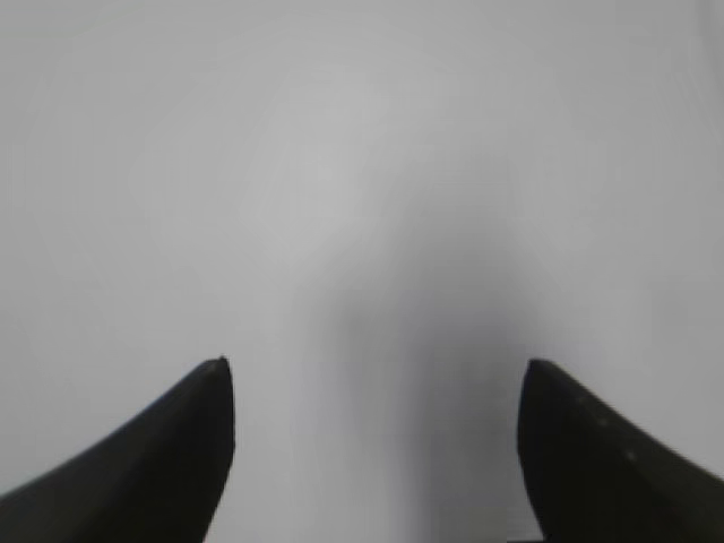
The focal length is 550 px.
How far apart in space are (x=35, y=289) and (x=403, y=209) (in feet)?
0.668

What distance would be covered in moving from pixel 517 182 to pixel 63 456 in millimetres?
286

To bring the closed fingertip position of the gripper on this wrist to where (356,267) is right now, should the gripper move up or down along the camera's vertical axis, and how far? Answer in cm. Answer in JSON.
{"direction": "up", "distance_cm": 2.6}

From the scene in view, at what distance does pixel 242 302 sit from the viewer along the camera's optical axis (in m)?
0.298

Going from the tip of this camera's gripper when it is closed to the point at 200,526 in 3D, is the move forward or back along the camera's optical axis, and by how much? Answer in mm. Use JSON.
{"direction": "back", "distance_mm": 19}

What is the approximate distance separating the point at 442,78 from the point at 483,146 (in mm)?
41

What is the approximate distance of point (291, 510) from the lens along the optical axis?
30.1cm

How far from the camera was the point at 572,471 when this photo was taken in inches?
3.62

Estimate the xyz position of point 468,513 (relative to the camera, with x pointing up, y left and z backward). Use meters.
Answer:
(-0.136, -0.055, -0.296)

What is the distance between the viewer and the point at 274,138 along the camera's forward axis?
0.963 ft

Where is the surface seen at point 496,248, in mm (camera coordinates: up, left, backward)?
(4, -68, -289)

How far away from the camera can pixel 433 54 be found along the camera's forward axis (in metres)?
0.287

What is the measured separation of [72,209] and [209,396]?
0.790 ft

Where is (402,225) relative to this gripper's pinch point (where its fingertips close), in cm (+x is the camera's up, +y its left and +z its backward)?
(4.8, -1.7, -17.2)

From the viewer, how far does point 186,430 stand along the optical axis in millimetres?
93

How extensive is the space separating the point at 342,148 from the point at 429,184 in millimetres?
50

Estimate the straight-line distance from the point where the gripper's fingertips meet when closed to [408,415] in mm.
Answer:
184

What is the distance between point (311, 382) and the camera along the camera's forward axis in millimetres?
298

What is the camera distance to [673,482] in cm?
7.4

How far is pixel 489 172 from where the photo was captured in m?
0.288

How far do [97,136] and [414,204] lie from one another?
0.173 meters

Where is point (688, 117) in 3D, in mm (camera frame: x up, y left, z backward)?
(70, -162, -281)
